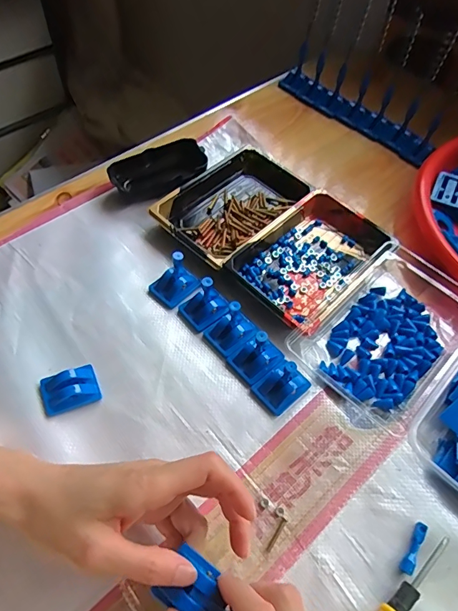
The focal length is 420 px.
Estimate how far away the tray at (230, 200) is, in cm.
47.0
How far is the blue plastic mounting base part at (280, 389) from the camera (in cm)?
36.2
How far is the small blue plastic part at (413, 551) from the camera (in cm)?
30.8
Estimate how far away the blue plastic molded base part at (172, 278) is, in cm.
39.7
